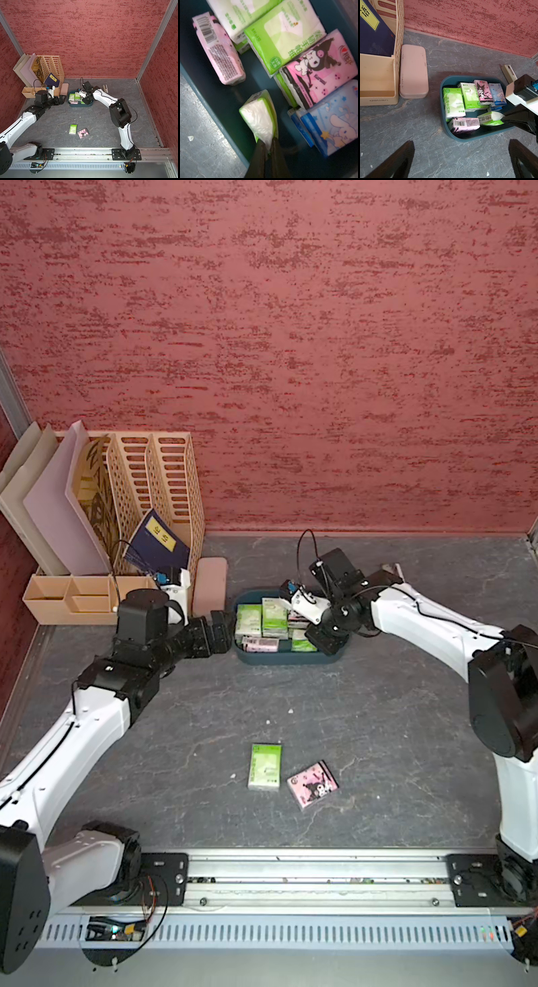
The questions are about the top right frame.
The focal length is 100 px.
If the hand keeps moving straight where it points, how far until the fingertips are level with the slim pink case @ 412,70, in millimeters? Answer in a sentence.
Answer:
Only counting the approach direction, the slim pink case @ 412,70 is forward of the fingertip plane by 208 millimeters.
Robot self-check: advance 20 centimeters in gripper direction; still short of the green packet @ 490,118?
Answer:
No.
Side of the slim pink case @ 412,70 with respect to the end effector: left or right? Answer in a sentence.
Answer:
In this image, the slim pink case @ 412,70 sits on the gripper's left.
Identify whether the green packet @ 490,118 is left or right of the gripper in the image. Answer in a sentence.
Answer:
Horizontally, the green packet @ 490,118 is offset from the gripper to the right.
